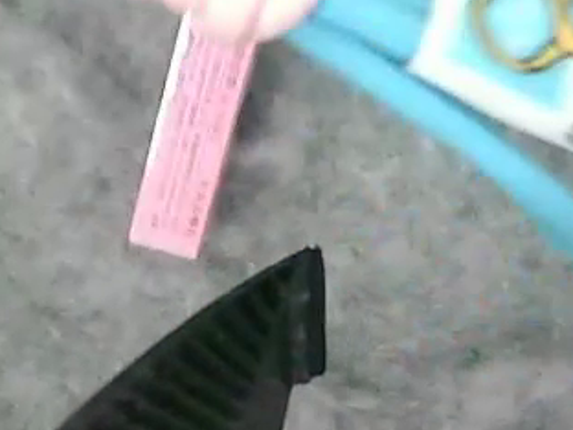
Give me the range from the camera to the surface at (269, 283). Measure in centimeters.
12.4 cm
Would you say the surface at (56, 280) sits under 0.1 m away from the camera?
Nope
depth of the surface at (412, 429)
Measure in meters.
0.225 m
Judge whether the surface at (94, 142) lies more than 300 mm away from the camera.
Nope
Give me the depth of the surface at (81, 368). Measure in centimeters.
22.3 cm
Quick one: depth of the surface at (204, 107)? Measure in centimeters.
18.5 cm
